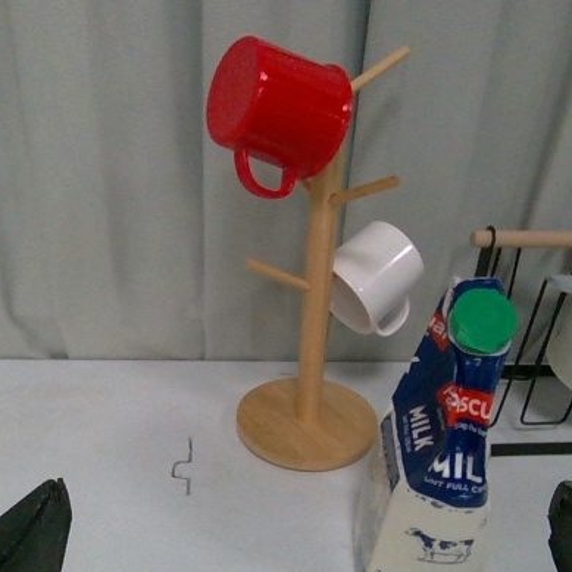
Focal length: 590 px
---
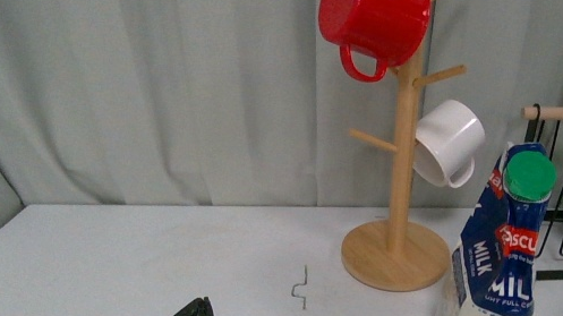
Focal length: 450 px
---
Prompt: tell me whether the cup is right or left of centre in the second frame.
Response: right

